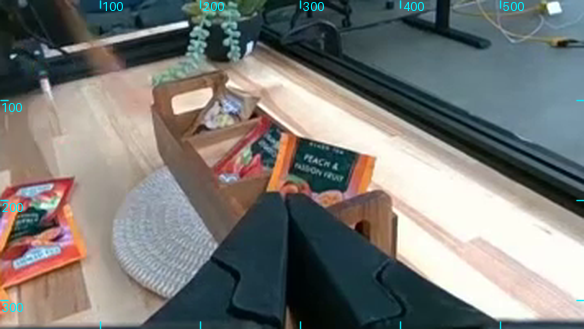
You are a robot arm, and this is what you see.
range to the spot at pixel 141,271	34.8 cm.
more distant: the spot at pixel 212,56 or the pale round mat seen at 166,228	The spot at pixel 212,56.
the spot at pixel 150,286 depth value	33.6 cm.
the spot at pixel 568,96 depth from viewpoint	253.6 cm.
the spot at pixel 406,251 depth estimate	36.0 cm.
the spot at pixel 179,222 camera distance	39.1 cm.
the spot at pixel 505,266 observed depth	34.4 cm.
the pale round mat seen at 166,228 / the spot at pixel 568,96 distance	257.0 cm.
